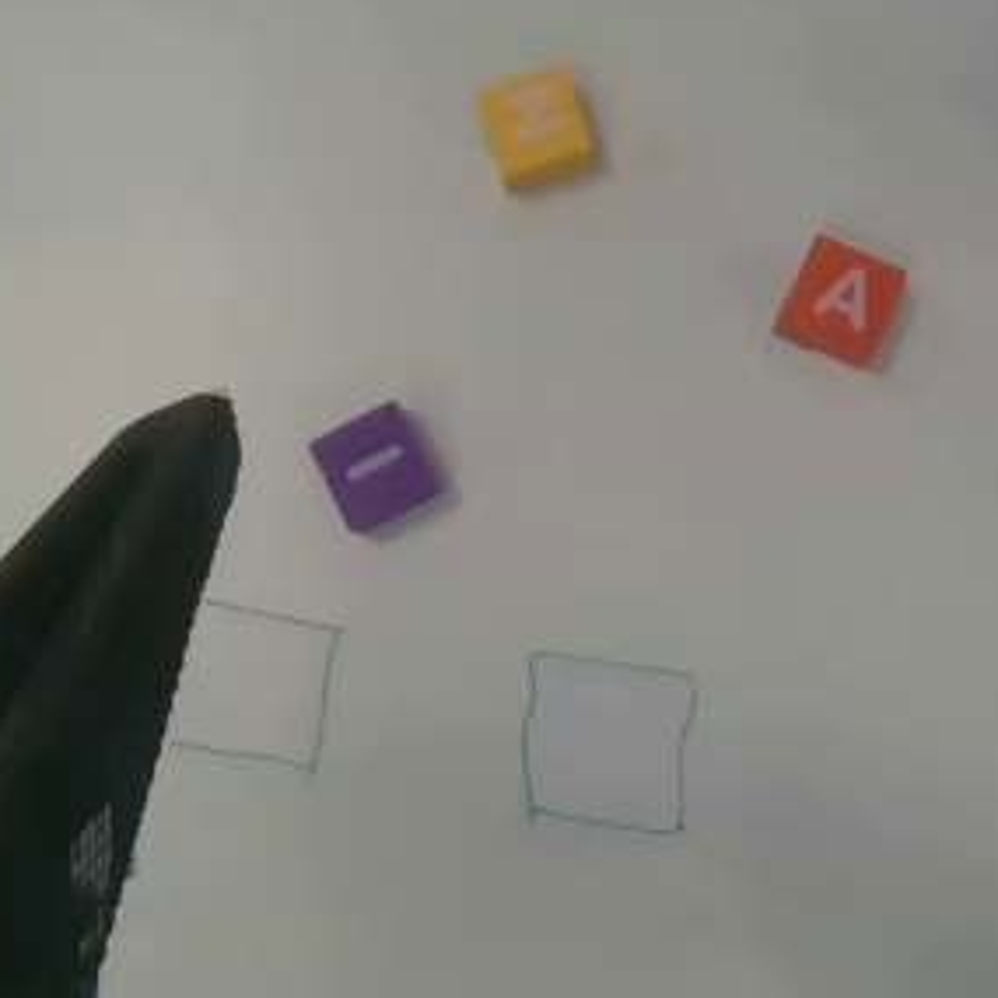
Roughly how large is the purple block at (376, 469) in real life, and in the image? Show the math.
Physical size ≈ 3.2 cm
Edges: (351, 420), (400, 517)
Apparent size = √((400 - 351)² + (517 - 420)²) = 109 px
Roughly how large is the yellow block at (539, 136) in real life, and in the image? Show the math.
Physical size ≈ 3.3 cm
Edges: (520, 77), (554, 180)
Apparent size = √((554 - 520)² + (180 - 77)²) = 108 px
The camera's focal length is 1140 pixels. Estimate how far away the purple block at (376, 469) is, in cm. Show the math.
Depth = focal length × physical size / apparent size = 1140 × 3.2 / 109 = 33.5 cm
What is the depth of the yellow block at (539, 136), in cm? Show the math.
Depth = focal length × physical size / apparent size = 1140 × 3.3 / 108 = 34.8 cm
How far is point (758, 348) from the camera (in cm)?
35.6
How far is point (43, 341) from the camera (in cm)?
36.3
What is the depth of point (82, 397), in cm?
36.0
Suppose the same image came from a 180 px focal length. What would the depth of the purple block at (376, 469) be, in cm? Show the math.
Depth = focal length × physical size / apparent size = 180 × 3.2 / 109 = 5.3 cm
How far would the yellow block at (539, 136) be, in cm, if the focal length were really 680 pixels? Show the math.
Depth = focal length × physical size / apparent size = 680 × 3.3 / 108 = 20.8 cm
